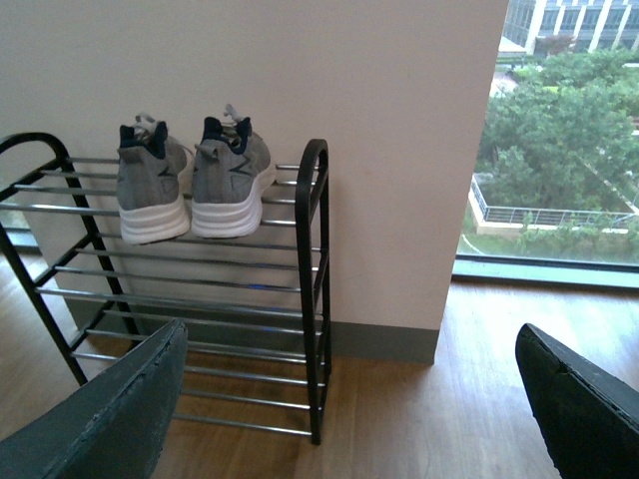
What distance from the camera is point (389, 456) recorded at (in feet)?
2.50

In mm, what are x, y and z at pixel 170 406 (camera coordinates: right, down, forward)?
(-34, 37, 90)

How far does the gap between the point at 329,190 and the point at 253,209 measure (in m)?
0.17

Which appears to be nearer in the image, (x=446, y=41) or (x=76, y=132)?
(x=446, y=41)

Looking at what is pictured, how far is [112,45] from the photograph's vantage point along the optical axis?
529mm

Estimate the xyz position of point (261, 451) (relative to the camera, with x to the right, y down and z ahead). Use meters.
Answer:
(-0.115, 0.405, 0.771)

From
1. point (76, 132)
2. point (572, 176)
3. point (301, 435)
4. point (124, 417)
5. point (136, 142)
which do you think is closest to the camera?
point (124, 417)

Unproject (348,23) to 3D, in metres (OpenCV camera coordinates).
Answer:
(0.035, -0.269, 0.481)

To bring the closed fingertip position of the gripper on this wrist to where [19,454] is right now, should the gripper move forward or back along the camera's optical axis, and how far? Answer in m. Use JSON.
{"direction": "back", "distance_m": 0.042}

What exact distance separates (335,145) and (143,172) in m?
0.26

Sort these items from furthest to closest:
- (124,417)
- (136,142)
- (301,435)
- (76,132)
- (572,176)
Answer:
(572,176) > (301,435) > (76,132) > (136,142) > (124,417)

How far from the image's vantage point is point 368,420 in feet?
2.71

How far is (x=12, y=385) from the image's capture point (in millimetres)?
931

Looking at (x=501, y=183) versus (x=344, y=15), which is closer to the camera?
(x=344, y=15)

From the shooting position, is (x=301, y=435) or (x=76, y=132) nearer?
(x=76, y=132)

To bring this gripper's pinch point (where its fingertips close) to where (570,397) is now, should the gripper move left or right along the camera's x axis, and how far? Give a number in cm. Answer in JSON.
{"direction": "right", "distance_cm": 4.3}

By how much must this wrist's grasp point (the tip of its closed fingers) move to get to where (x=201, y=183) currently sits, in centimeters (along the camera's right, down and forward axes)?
(-14.5, -9.3, 35.9)

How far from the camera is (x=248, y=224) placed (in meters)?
0.48

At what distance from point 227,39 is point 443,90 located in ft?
0.94

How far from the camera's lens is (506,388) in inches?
35.34

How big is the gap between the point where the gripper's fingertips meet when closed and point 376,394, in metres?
0.85

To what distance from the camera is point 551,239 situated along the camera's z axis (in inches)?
44.16

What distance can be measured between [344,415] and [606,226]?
2.854 ft

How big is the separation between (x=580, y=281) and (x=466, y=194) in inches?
32.65

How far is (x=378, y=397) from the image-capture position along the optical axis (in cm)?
87.5

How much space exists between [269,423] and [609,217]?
3.340 feet

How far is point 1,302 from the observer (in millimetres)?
1180
